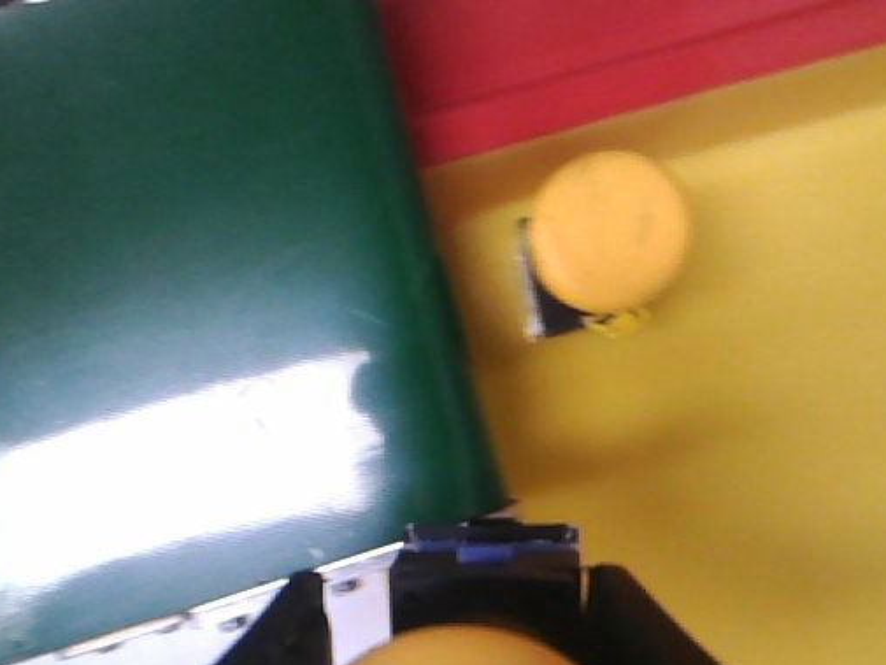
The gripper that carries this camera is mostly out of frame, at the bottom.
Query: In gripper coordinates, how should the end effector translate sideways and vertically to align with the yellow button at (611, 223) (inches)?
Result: 1.3 in to the right, 1.5 in up
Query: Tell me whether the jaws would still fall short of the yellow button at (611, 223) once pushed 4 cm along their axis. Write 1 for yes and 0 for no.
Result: 1
